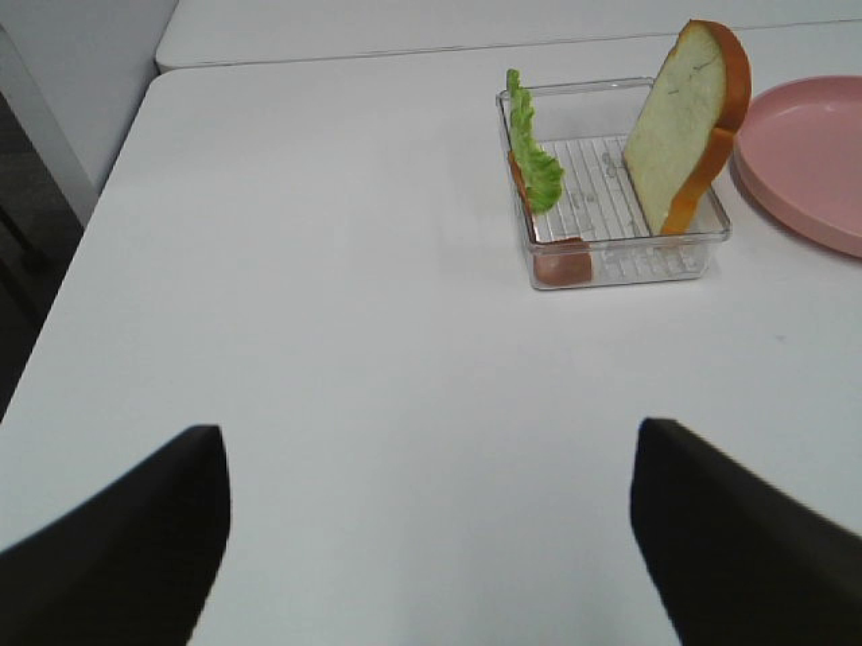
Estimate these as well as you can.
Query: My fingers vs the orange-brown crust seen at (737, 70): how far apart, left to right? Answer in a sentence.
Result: The arm's lateral step to align the jaws with the orange-brown crust seen at (737, 70) is 19.3 centimeters right.
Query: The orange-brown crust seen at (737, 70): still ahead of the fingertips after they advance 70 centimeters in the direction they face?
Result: no
